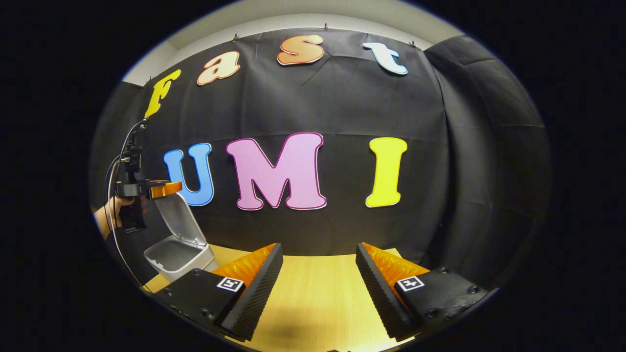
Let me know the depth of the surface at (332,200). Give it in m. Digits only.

0.594

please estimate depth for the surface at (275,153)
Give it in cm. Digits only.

53.2

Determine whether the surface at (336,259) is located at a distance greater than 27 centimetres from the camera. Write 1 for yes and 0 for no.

1

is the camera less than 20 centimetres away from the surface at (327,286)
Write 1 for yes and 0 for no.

0

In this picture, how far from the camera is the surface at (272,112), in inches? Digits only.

19.7

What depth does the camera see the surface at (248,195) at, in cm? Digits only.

56.8

